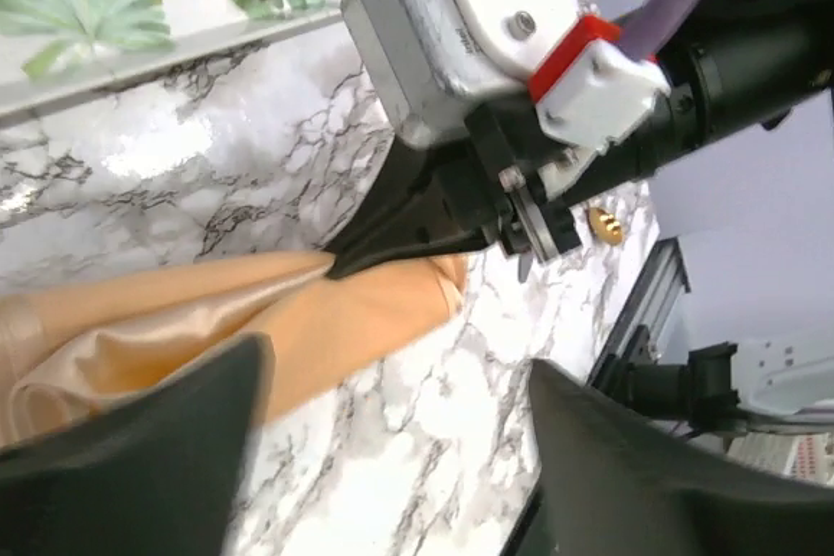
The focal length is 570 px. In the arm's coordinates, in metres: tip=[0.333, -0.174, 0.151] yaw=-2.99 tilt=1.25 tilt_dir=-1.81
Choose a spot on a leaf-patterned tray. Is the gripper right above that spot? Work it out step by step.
Leaf-patterned tray: pixel (153, 38)
Where the gripper would land: (158, 387)
Offset right in the image ≈ -0.021 m
Offset up in the image ≈ 0.147 m
Image right, in the arm's axes = (cos(yaw), sin(yaw)) = (cos(-2.99), sin(-2.99)) = (-0.989, -0.151)
Image up, in the arm's axes = (-sin(yaw), cos(yaw)) = (0.151, -0.989)
Move = offset right × image right + offset up × image up = -0.021 × (-0.989, -0.151) + 0.147 × (0.151, -0.989) = (0.043, -0.142) m
Target = tip + move = (0.333, -0.174) + (0.043, -0.142) = (0.376, -0.316) m
Distance to move = √(0.043² + (-0.142)²) = 0.148 m
Lined up (within 0.02 m)? 0.148 ≥ 0.02, so no
